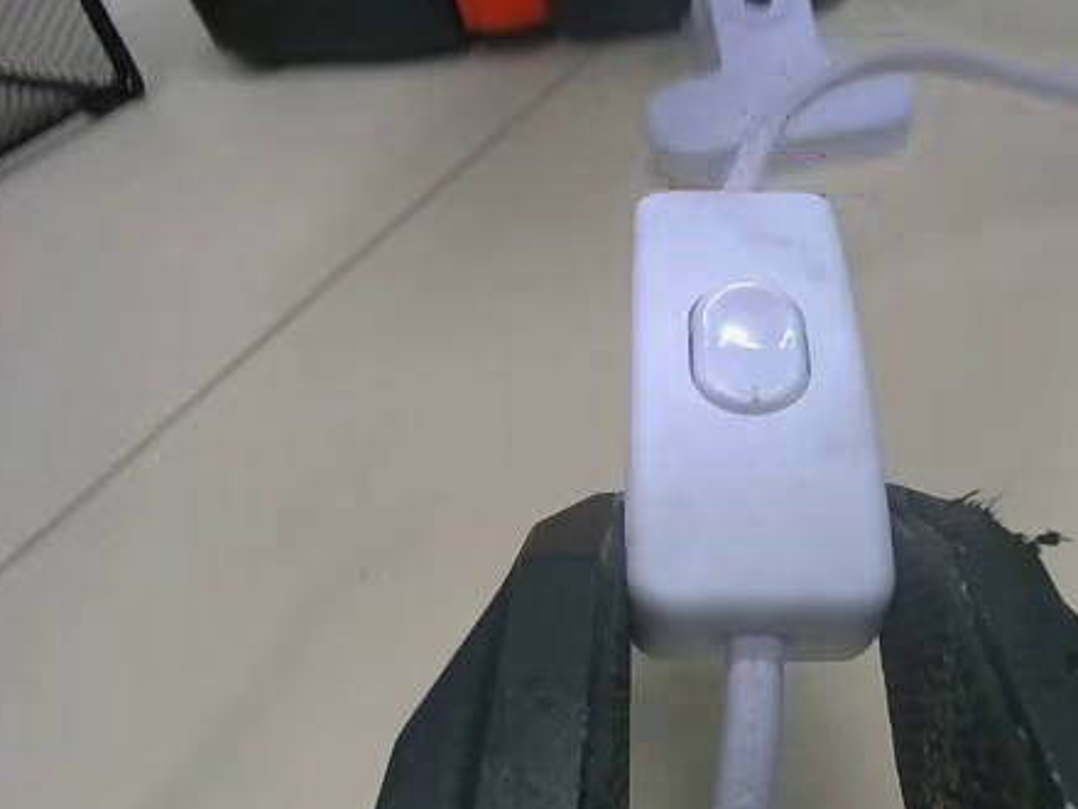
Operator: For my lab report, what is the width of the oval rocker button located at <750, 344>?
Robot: The real width of the oval rocker button located at <750, 344> is roughly 12 mm.
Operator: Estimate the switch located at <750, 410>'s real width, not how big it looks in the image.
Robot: Side to side, the width of the switch located at <750, 410> is about 22 mm.
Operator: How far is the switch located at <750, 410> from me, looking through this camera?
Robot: In camera coordinates, the switch located at <750, 410> has a depth of 90 mm.
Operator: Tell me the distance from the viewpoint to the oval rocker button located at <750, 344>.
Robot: Measured from the camera, the oval rocker button located at <750, 344> is 94 mm away.
